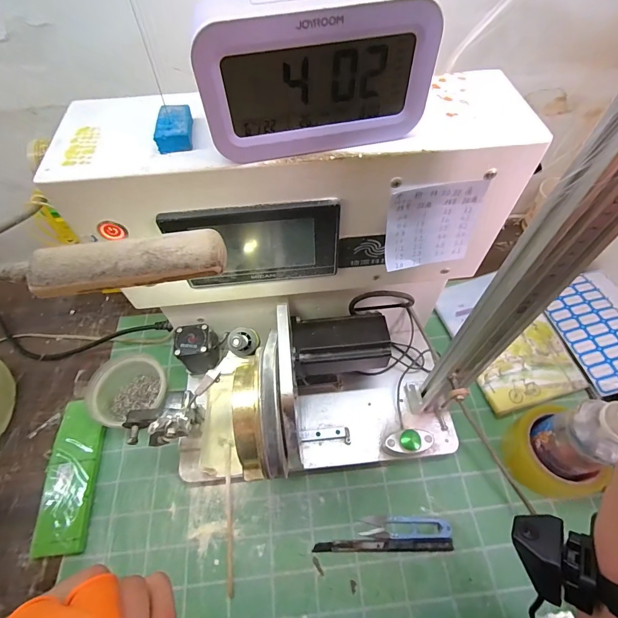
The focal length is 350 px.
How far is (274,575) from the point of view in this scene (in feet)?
1.302

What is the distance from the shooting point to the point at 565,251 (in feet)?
0.661

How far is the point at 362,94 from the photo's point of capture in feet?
0.707

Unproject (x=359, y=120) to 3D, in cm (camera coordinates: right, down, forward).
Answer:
(3.3, -12.3, 23.0)

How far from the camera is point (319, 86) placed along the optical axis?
0.207 metres

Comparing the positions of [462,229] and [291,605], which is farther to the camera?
[291,605]

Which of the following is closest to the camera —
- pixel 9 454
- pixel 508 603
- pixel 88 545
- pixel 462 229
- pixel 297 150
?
pixel 297 150

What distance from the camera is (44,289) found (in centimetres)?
17.1

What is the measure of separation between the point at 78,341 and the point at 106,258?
0.491 metres

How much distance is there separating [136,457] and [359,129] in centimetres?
47.6

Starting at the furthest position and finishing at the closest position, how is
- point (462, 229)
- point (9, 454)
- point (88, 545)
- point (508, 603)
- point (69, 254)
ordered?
point (9, 454)
point (88, 545)
point (508, 603)
point (462, 229)
point (69, 254)

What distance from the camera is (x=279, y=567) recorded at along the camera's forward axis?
40.0 cm

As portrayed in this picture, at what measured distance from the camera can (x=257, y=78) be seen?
197mm

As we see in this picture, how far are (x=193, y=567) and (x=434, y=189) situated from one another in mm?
467

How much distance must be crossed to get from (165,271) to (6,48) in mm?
433

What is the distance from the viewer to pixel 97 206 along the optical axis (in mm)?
254

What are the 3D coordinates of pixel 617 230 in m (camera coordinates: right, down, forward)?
(0.166, -0.042, 0.189)

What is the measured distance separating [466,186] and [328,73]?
0.434 ft

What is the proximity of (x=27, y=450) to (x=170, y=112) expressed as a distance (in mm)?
504

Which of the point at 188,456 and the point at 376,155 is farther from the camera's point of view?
the point at 188,456

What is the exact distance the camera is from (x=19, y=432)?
49.9cm

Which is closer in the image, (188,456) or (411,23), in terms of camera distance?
(411,23)

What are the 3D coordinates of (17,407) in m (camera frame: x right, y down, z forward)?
(-0.429, 0.144, 0.518)
